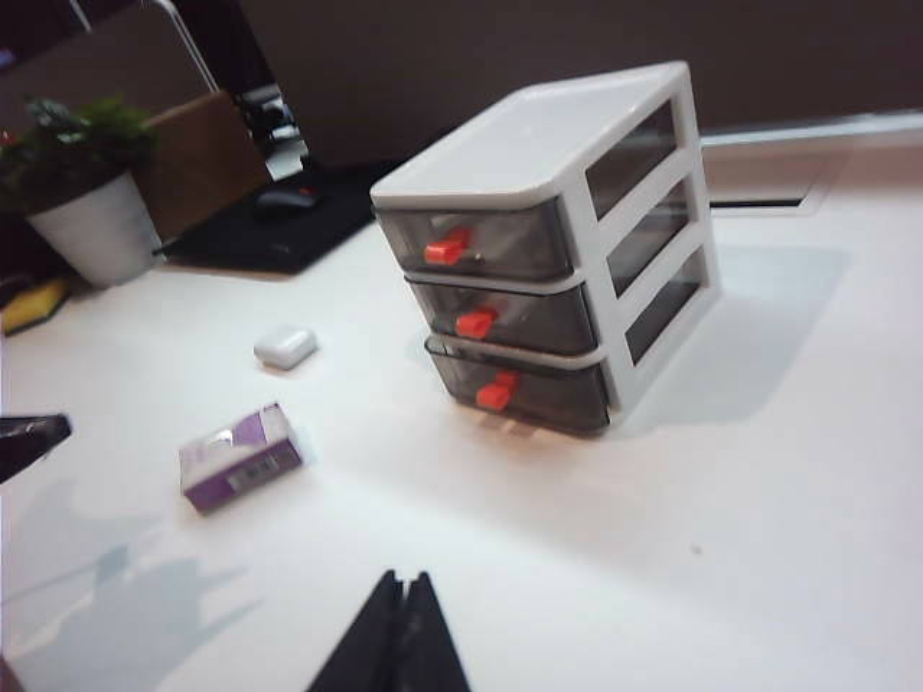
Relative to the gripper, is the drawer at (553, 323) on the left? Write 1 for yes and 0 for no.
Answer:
0
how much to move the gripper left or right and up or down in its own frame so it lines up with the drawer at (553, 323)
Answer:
right 49 mm and down 93 mm
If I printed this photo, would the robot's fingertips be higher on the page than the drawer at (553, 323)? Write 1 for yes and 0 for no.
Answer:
0
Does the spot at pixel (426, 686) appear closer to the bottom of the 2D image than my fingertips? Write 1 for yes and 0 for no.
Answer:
1
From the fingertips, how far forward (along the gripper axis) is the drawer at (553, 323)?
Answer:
245 mm
